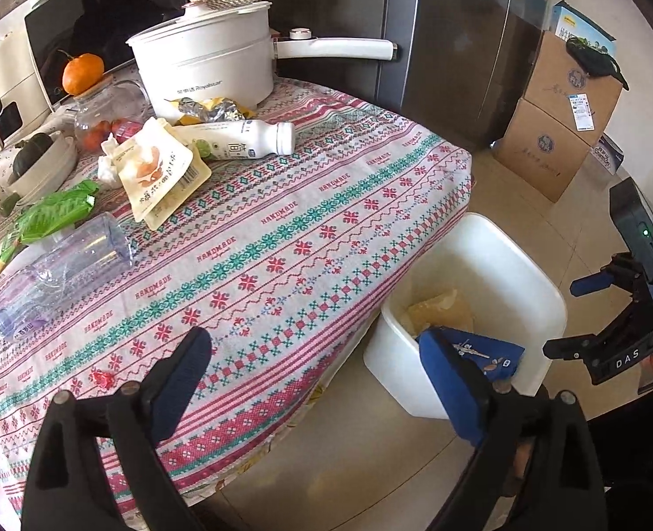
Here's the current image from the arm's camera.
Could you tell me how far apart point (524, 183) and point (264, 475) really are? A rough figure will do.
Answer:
They're about 119 cm apart.
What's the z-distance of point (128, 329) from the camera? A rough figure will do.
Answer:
Point (128, 329) sits about 19 cm away.
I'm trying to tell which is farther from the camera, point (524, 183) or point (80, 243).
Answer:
It would be point (524, 183).
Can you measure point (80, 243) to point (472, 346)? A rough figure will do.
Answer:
Around 48 cm.
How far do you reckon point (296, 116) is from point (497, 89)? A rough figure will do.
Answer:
I'd say 72 cm.
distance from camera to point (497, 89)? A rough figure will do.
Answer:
It's roughly 60 cm from the lens.
